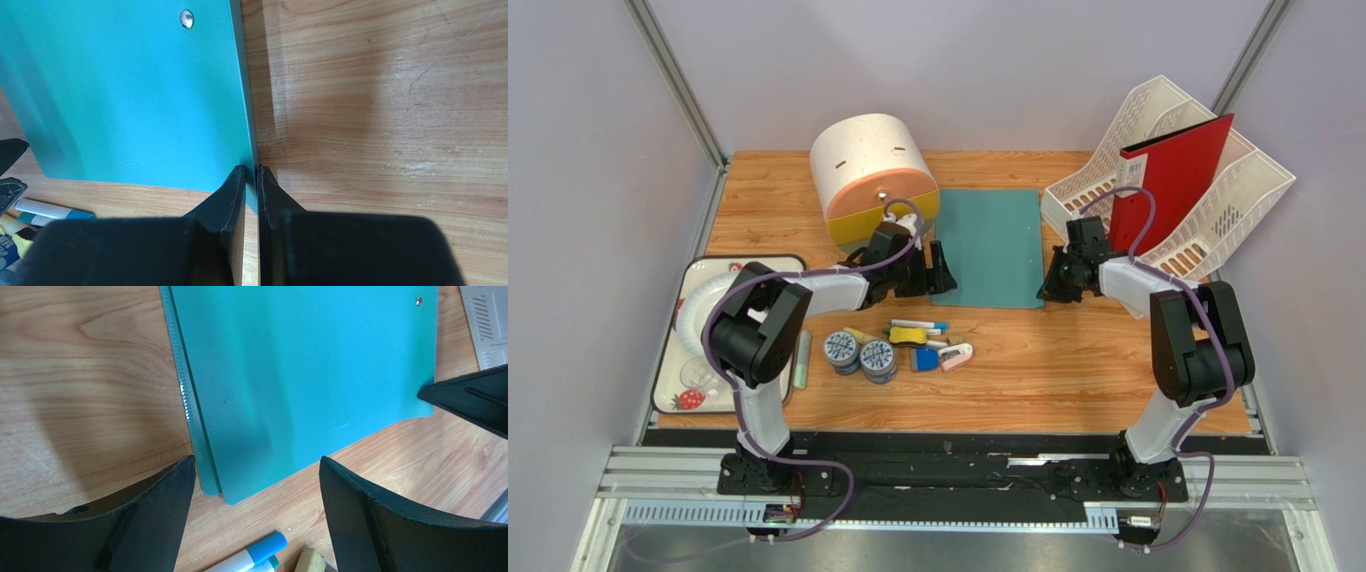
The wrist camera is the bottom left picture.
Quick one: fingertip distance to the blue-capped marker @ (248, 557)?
It measures 0.074 metres.
